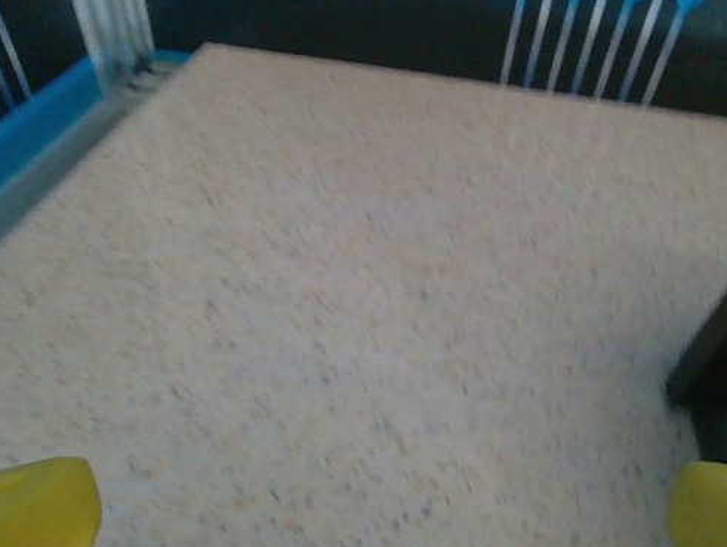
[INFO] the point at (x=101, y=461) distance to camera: 21.7 centimetres.
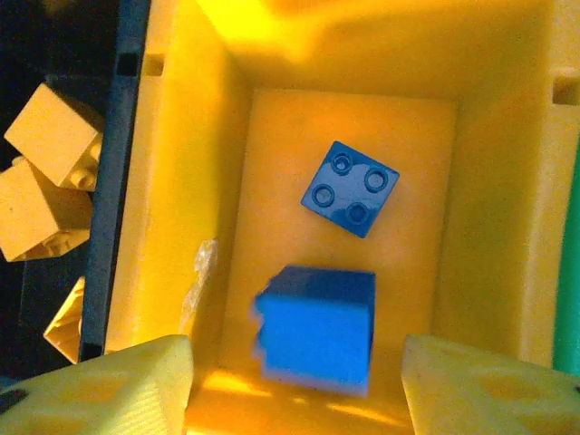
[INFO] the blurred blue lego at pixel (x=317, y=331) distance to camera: 12.3 centimetres.
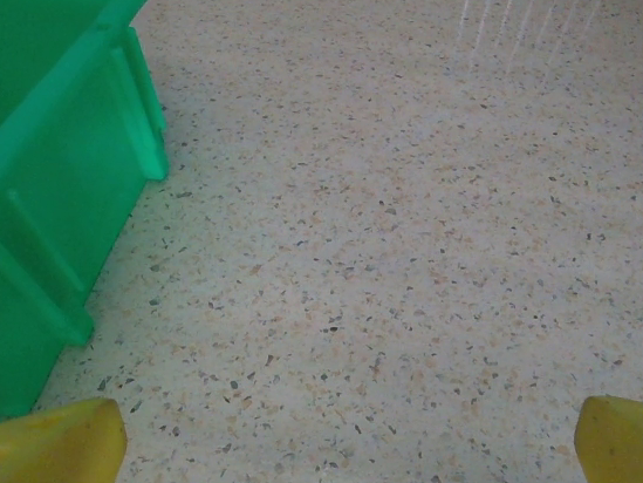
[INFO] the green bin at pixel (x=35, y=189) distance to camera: 14.5 centimetres.
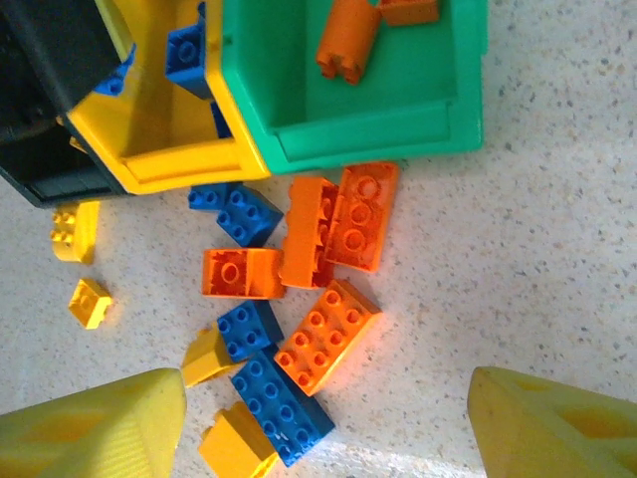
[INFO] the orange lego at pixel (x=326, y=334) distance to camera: 22.4 centimetres.
